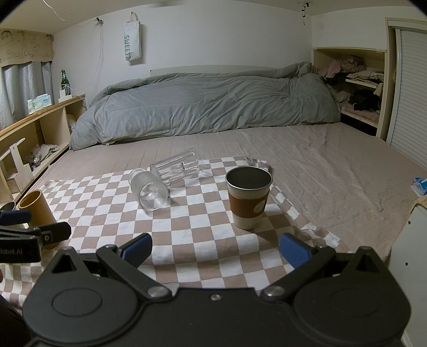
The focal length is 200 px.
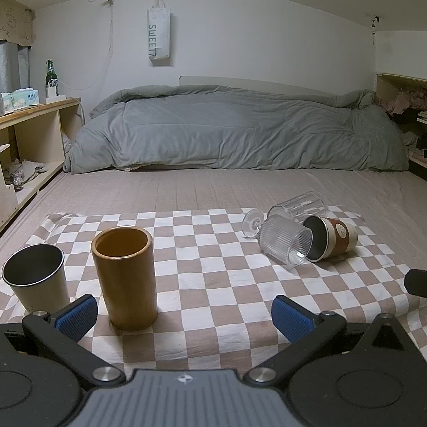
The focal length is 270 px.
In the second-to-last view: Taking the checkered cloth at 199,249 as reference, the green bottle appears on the left side in the photo.
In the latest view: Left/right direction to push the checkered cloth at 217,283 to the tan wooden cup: left.
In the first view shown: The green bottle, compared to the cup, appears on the left side in the image.
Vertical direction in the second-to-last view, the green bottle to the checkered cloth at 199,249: down.
